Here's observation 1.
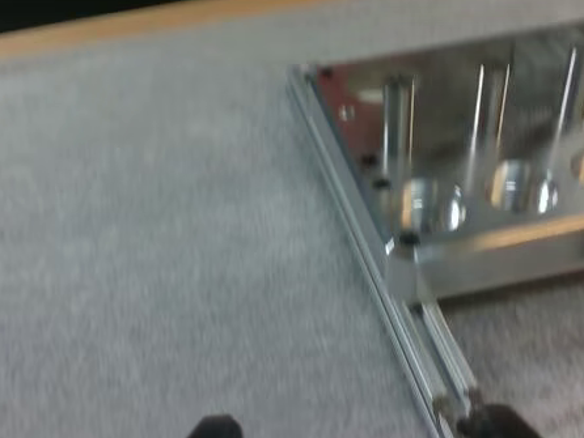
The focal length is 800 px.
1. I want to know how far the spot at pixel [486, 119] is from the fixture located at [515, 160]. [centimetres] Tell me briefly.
Somewhere around 2.9 cm.
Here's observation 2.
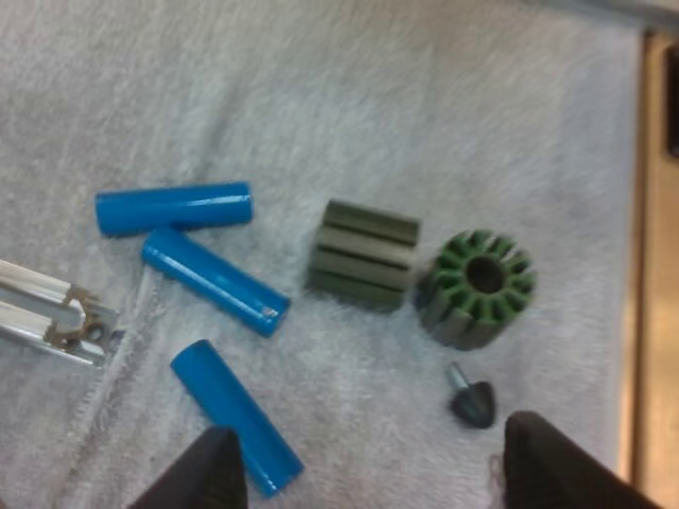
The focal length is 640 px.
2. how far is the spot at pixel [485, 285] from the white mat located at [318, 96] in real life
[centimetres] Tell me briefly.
Approximately 13.7 cm.
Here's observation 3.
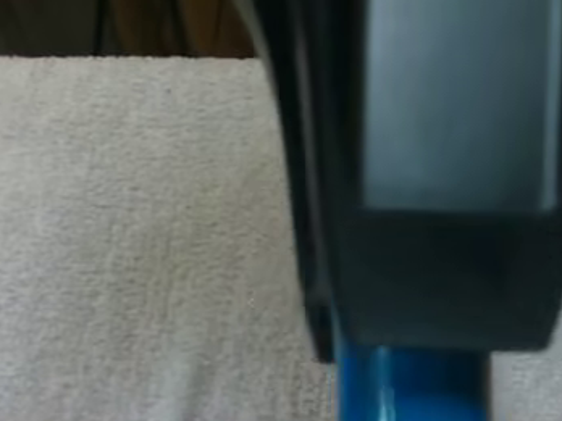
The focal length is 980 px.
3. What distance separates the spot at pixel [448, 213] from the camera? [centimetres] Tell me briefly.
The depth is 8.6 cm.
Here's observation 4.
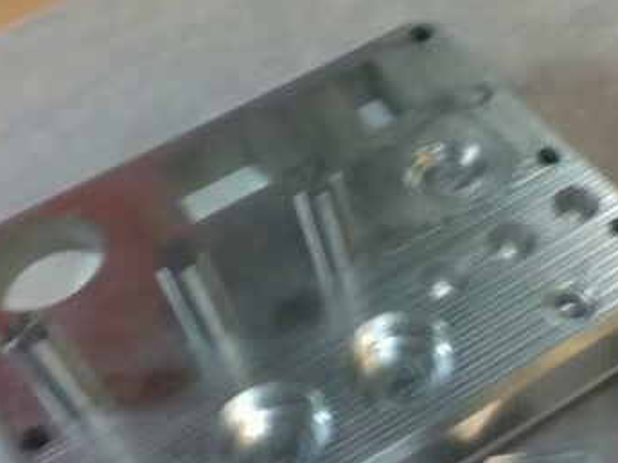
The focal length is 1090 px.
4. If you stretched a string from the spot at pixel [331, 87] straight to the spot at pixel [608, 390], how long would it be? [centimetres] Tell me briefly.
Roughly 17.5 cm.
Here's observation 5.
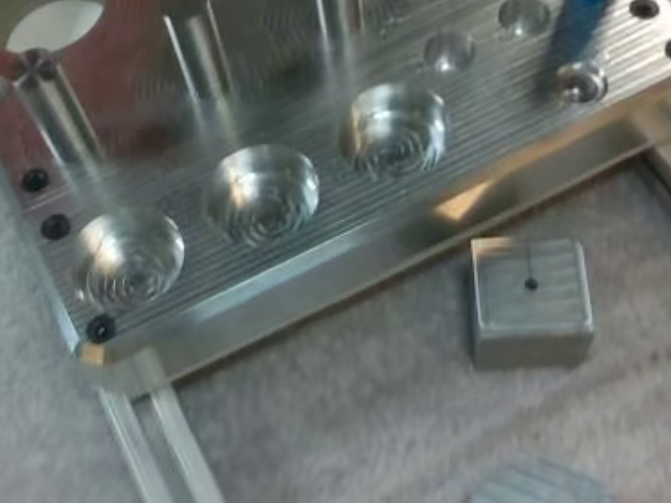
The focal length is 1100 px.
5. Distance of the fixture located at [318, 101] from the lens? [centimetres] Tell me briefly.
Around 40.0 cm.
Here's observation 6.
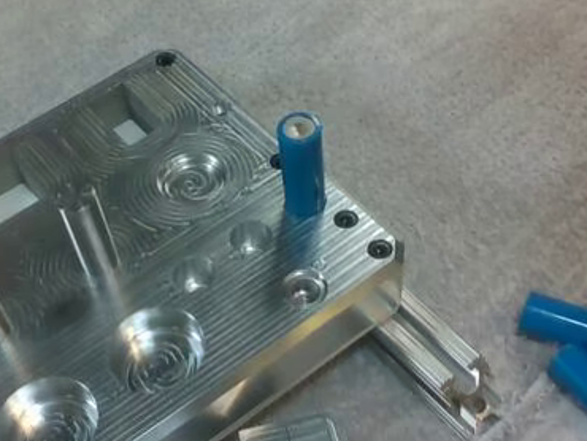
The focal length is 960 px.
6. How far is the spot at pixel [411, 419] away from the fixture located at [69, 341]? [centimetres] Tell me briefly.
approx 15.3 cm
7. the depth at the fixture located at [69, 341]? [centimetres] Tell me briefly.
Approximately 39.1 cm.
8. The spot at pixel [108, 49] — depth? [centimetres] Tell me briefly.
The depth is 59.2 cm.
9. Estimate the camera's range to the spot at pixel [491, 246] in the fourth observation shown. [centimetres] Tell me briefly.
The camera is 40.9 cm from the spot at pixel [491, 246] in the fourth observation shown.
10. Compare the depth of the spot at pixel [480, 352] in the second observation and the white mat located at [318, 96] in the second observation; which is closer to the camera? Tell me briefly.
Closer: the spot at pixel [480, 352] in the second observation
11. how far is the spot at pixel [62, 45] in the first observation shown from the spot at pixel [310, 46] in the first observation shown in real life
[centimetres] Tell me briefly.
Around 20.9 cm.
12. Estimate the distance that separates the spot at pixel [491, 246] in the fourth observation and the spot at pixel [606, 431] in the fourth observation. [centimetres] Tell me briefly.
About 8.6 cm.
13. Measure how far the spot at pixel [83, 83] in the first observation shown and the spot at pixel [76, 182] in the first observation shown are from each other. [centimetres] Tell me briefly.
My estimate is 12.6 cm.
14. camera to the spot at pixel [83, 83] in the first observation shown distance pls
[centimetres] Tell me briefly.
Estimated at 63.5 cm.
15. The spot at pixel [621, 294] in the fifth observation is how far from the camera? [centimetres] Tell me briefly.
The depth is 41.4 cm.
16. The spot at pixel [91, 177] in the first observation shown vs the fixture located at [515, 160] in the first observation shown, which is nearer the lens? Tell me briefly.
Closer: the fixture located at [515, 160] in the first observation shown
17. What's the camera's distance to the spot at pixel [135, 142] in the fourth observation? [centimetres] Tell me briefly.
I'd estimate 56.5 cm.
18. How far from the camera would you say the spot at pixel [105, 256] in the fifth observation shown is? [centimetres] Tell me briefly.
The camera is 37.6 cm from the spot at pixel [105, 256] in the fifth observation shown.
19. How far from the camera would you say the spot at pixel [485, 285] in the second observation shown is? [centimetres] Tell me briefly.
Roughly 25.9 cm from the viewpoint.
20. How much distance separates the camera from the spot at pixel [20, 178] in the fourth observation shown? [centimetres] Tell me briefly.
56.2 cm or so.
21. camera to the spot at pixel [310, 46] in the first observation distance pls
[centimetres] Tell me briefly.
It's roughly 65.8 cm from the lens.
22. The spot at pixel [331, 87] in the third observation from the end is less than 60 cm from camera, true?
yes
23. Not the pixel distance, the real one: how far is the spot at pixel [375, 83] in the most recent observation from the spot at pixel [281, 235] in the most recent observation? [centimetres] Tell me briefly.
My estimate is 17.0 cm.
